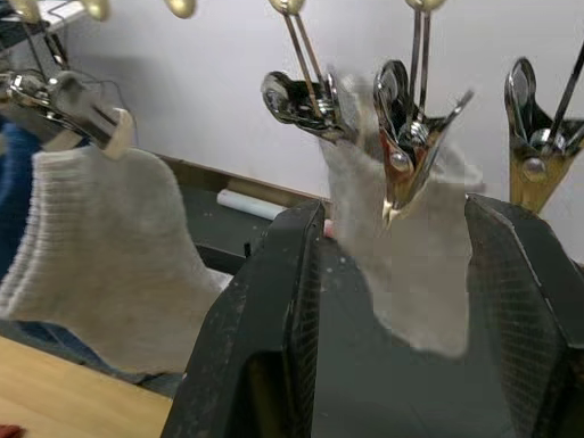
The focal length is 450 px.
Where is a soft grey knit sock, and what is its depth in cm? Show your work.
Pixel: (108, 266)
Opposite edges: (79, 337), (157, 158)
Size in the image = √((157 - 79)² + (337 - 158)²) = 195 px
Actual size ≈ 9.3 cm
Depth = focal length · actual size / size in the image = 450 · 9.3 / 195 = 21.5 cm
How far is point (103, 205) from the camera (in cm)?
19.9
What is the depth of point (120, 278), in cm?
22.0
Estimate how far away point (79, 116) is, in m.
0.18
